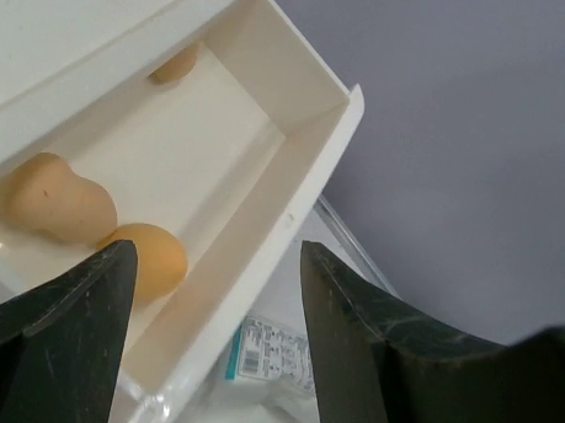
3D distance between the surface at (280, 293) and the surface at (435, 98) = 26.6 centimetres
nearer of the surface at (280, 293) and the surface at (164, 255) = the surface at (164, 255)
the surface at (33, 407) ↔ the surface at (430, 118) distance = 52.7 centimetres
the surface at (528, 127) to the surface at (559, 116) straight line = 2.8 centimetres
depth of the surface at (559, 116) = 48.1 centimetres
farthest of the surface at (430, 118) and the surface at (33, 407) = the surface at (430, 118)
